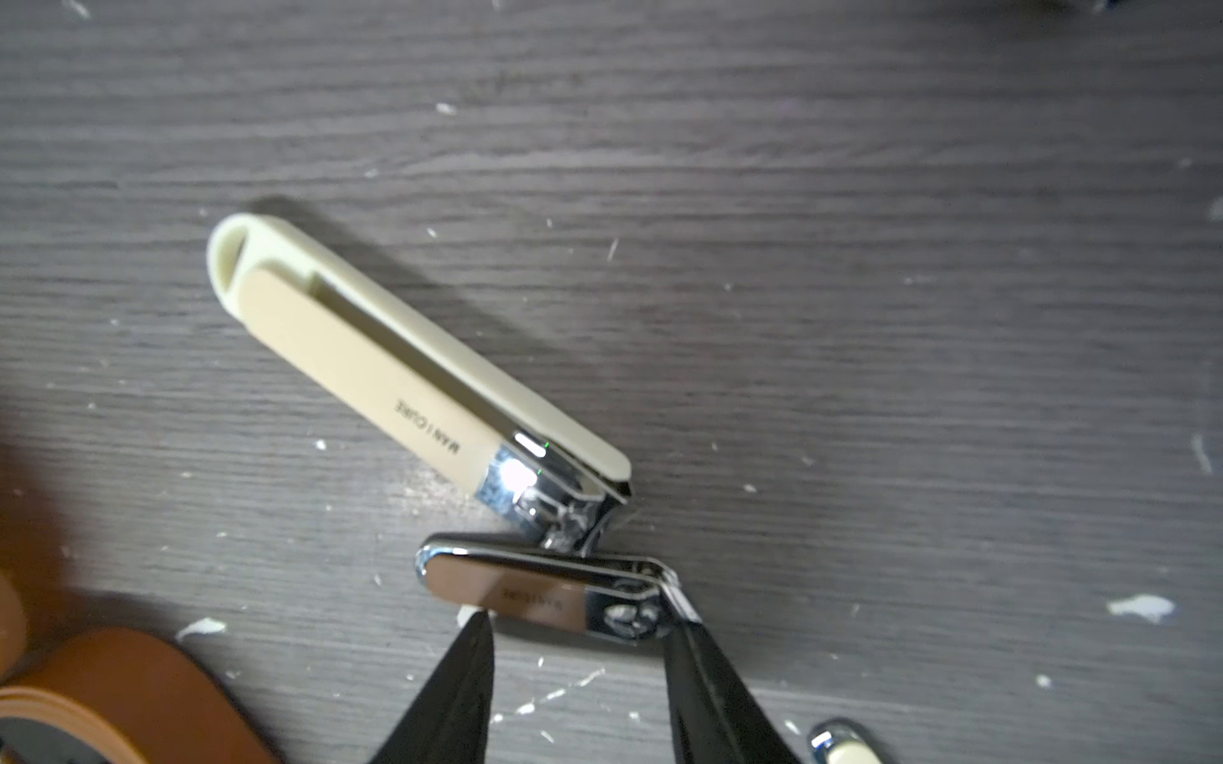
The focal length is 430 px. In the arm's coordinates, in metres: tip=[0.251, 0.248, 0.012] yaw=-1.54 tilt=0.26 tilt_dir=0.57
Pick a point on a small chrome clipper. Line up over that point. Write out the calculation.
Small chrome clipper: at (530, 593)
Spot straight below the gripper: (599, 628)
Offset right in the image ≈ -0.014 m
Offset up in the image ≈ 0.009 m
Image right, in the arm's axes = (cos(yaw), sin(yaw)) = (cos(-1.54), sin(-1.54)) = (0.031, -1.000)
Image up, in the arm's axes = (-sin(yaw), cos(yaw)) = (1.000, 0.031)
Move = offset right * image right + offset up * image up = -0.014 * (0.031, -1.000) + 0.009 * (1.000, 0.031) = (0.009, 0.014) m
New position = tip + move = (0.251, 0.248) + (0.009, 0.014) = (0.260, 0.262) m
Distance to move = sqrt(0.009^2 + 0.014^2) = 0.017 m
Lined up before the move (within 0.02 m)? 0.017 < 0.02, so yes
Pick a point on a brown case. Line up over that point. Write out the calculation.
Brown case: at (125, 689)
Spot straight below the gripper: (599, 628)
Offset right in the image ≈ -0.112 m
Offset up in the image ≈ -0.020 m
Image right, in the arm's axes = (cos(yaw), sin(yaw)) = (cos(-1.54), sin(-1.54)) = (0.031, -1.000)
Image up, in the arm's axes = (-sin(yaw), cos(yaw)) = (1.000, 0.031)
Move = offset right * image right + offset up * image up = -0.112 * (0.031, -1.000) + (-0.020) * (1.000, 0.031) = (-0.023, 0.111) m
New position = tip + move = (0.251, 0.248) + (-0.023, 0.111) = (0.228, 0.359) m
Distance to move = sqrt((-0.023)^2 + 0.111^2) = 0.113 m
Lined up before the move (within 0.02 m)? 0.113 >= 0.02, so no
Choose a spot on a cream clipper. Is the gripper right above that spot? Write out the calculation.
Cream clipper: at (396, 370)
Spot straight below the gripper: (599, 628)
Offset right in the image ≈ -0.033 m
Offset up in the image ≈ 0.056 m
Image right, in the arm's axes = (cos(yaw), sin(yaw)) = (cos(-1.54), sin(-1.54)) = (0.031, -1.000)
Image up, in the arm's axes = (-sin(yaw), cos(yaw)) = (1.000, 0.031)
Move = offset right * image right + offset up * image up = -0.033 * (0.031, -1.000) + 0.056 * (1.000, 0.031) = (0.055, 0.035) m
New position = tip + move = (0.251, 0.248) + (0.055, 0.035) = (0.306, 0.283) m
Distance to move = sqrt(0.055^2 + 0.035^2) = 0.065 m
Lined up (within 0.02 m)? 0.065 >= 0.02, so no
